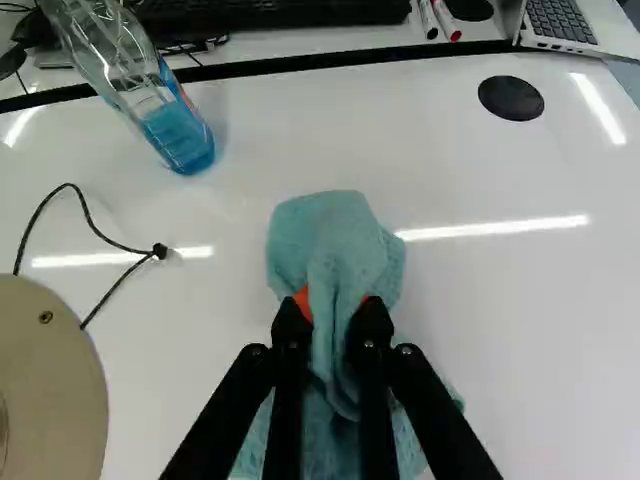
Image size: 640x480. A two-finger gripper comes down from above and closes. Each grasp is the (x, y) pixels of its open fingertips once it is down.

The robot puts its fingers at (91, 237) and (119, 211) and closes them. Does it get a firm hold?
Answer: Yes

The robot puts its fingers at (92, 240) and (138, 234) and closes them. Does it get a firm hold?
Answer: Yes

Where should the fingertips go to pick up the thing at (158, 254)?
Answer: [[96, 239], [118, 215]]

